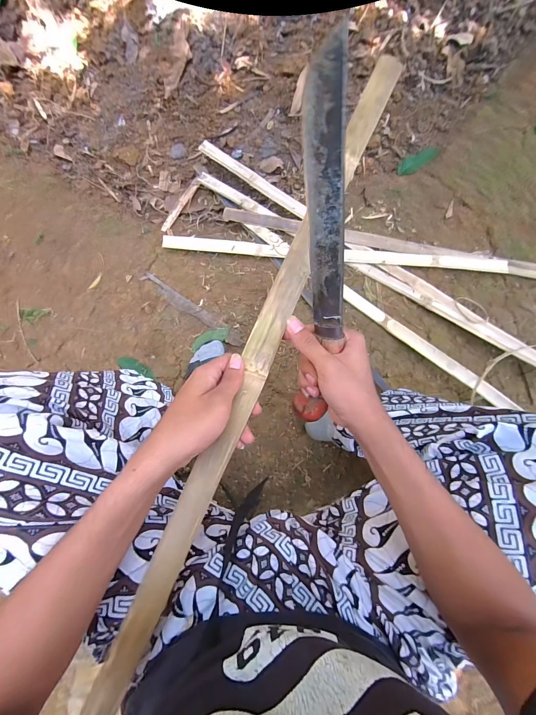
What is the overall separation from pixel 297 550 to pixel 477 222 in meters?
0.93

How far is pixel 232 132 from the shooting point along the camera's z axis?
884 millimetres

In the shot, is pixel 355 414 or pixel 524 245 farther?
pixel 524 245

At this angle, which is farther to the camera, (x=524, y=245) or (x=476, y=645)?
(x=524, y=245)

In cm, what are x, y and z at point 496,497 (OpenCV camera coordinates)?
(26.7, 16.4, 34.8)

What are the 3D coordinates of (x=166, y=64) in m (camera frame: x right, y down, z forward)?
(-0.300, -0.867, 0.882)

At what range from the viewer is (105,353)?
0.77 metres

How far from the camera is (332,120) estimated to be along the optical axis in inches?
8.97

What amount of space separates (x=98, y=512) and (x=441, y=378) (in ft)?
2.66

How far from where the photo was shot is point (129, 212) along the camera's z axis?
878 millimetres

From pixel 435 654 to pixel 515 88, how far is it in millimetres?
1380

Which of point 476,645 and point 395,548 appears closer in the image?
point 476,645

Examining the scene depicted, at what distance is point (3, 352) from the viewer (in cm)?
76.8

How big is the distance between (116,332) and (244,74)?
0.83 m

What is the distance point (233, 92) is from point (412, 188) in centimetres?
59.1

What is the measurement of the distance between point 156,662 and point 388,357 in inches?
27.79

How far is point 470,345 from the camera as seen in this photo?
803mm

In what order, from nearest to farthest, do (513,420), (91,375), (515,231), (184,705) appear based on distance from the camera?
(184,705) → (513,420) → (91,375) → (515,231)

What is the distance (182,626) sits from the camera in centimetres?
32.8

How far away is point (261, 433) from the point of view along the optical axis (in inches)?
29.66

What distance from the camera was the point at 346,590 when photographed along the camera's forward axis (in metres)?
0.34

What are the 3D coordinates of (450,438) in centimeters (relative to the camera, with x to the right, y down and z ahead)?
(25.8, 11.5, 42.2)

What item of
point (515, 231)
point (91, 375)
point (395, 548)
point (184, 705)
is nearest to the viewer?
point (184, 705)
